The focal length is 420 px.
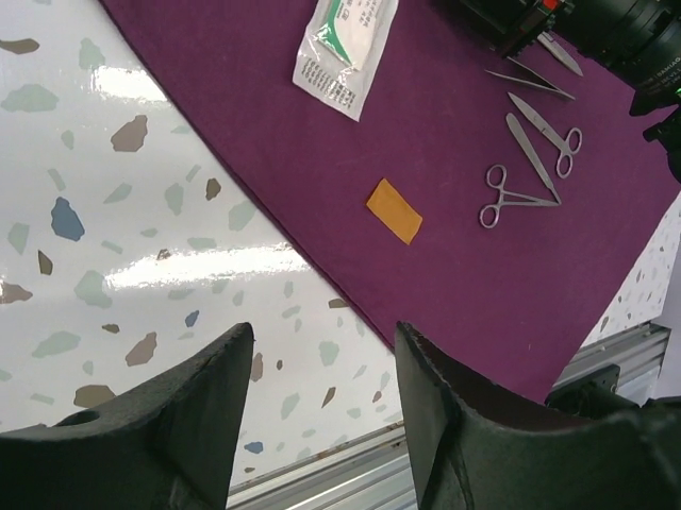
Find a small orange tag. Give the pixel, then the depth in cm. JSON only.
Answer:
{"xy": [394, 210], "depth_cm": 31.3}

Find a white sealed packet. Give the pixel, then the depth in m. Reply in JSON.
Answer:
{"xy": [346, 48], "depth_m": 0.258}

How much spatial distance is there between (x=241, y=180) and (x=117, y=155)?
64 millimetres

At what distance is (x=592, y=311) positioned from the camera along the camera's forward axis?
0.539 metres

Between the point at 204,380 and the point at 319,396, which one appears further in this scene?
the point at 319,396

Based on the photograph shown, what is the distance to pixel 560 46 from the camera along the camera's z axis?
14.91 inches

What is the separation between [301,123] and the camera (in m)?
0.255

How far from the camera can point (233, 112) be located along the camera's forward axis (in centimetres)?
23.0

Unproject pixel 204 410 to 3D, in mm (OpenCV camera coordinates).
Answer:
(-32, 35, 94)

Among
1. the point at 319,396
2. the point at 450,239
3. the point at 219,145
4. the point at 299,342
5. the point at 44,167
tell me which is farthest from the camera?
the point at 450,239

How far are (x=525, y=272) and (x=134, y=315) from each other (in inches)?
14.47

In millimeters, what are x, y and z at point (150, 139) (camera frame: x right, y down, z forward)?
(-102, -62, 214)

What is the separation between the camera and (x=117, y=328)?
0.227 m

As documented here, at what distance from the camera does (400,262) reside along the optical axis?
12.94 inches

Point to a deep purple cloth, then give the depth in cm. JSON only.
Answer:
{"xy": [447, 244], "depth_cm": 35.6}

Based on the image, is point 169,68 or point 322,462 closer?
point 169,68

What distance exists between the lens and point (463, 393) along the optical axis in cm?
8.3

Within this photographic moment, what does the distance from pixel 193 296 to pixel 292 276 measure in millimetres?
65

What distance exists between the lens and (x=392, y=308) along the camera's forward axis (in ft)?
1.094

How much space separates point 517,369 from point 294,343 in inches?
11.70
